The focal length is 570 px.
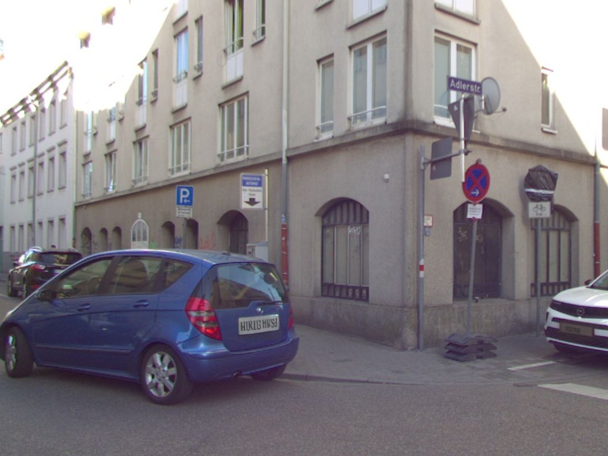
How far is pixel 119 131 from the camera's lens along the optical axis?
22035 mm

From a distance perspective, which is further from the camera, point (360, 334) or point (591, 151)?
point (591, 151)

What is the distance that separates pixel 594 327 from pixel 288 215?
657 cm

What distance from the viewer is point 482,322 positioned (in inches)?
383

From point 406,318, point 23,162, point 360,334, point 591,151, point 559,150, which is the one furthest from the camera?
point 23,162

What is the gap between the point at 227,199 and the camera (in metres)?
14.6

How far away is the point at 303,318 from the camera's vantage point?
21.3 feet

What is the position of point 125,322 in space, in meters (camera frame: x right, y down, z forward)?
(-1.79, 0.94, 6.08)

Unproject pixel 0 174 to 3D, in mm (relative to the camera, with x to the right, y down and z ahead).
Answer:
(-19381, -3338, 39816)

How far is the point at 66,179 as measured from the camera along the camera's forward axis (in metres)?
28.4

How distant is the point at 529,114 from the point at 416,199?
355 cm

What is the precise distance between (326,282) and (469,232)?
9.83 ft

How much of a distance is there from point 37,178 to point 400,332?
29192 millimetres

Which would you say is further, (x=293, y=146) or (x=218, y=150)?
(x=218, y=150)

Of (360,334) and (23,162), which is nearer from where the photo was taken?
(360,334)

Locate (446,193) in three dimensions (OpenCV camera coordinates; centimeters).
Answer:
(245, -59, 952)

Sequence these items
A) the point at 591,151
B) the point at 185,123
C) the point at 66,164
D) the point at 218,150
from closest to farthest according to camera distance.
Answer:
the point at 591,151 → the point at 218,150 → the point at 185,123 → the point at 66,164

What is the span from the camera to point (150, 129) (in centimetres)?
1928

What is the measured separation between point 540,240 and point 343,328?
4475 millimetres

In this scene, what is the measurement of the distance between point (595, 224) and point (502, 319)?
3710 millimetres

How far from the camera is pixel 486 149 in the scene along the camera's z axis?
10.1 meters

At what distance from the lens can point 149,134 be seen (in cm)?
1929

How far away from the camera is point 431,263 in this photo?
9287 mm
